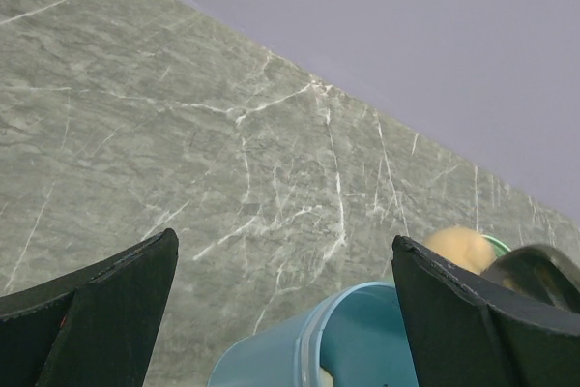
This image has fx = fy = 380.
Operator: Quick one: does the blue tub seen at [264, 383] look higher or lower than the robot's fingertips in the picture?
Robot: lower
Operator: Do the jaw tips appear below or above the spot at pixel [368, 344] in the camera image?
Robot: above
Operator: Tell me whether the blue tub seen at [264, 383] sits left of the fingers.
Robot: yes
